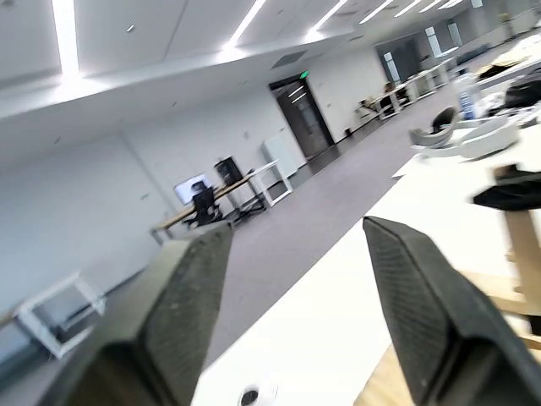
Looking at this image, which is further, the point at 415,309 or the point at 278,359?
the point at 278,359

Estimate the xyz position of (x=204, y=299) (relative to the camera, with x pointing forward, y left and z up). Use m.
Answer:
(0.075, 0.022, -0.025)

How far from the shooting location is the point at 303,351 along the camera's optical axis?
0.38 meters

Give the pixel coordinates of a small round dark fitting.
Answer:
(247, 396)

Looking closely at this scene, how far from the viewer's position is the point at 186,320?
0.217ft

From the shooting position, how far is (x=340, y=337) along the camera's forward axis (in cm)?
37.0

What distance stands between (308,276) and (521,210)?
1.239 feet

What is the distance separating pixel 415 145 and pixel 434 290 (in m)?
0.97

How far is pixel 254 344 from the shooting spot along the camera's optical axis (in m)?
0.43

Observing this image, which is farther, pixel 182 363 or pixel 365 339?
pixel 365 339

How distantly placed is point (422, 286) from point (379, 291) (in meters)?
0.03

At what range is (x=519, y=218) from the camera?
211mm

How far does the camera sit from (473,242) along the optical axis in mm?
404

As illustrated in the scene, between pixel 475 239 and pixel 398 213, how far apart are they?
203 mm

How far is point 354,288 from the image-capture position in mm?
448

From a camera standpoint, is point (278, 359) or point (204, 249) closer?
point (204, 249)

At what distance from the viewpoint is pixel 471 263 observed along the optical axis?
36.6cm

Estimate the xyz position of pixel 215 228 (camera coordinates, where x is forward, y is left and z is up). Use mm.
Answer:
(85, 21, -4)
